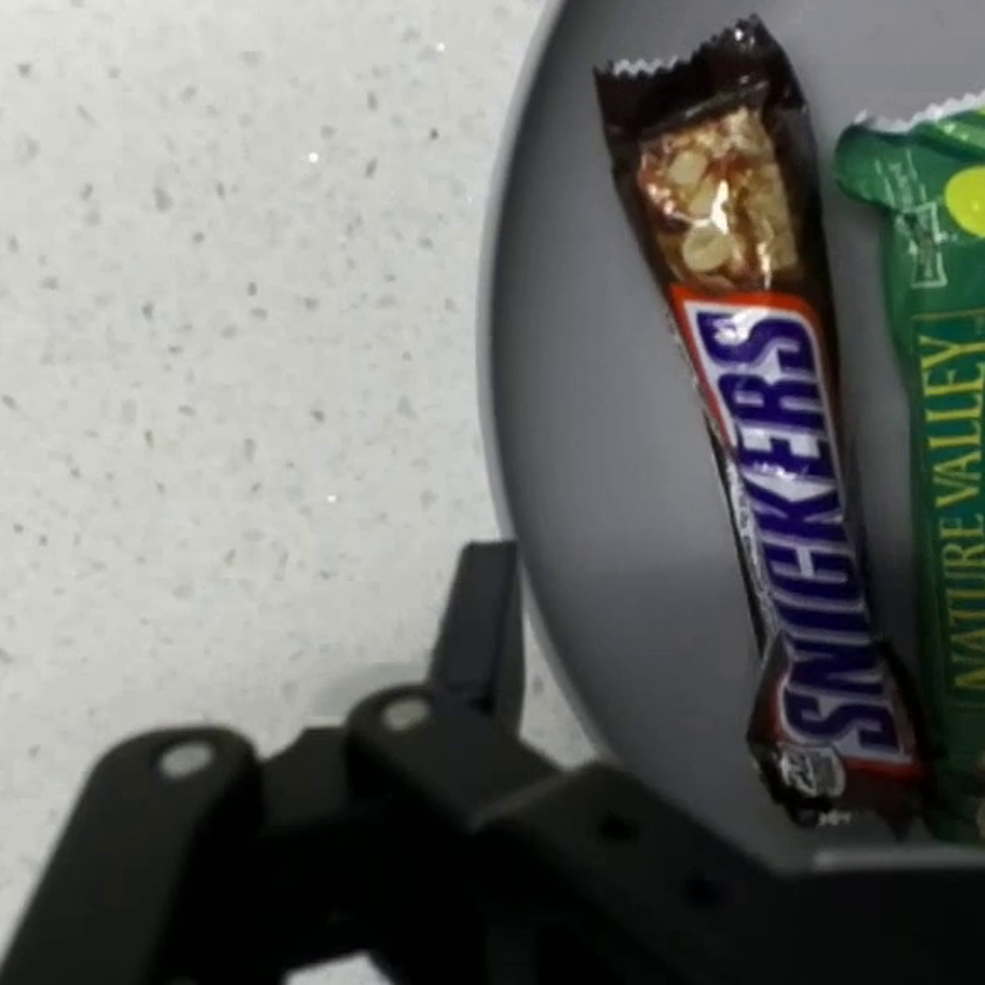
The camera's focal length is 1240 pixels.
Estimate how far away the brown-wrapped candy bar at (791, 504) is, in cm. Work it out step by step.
True span: about 12.7 cm
Opposite edges: (690, 55), (861, 810)
Span in pixels = sqrt((861 - 690)^2 + (810 - 55)^2) = 774 px
Depth = focal length * true span / span in pixels = 1240 * 12.7 / 774 = 20.3 cm
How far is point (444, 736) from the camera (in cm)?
10.9
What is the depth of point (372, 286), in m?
0.222
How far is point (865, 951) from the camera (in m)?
0.076
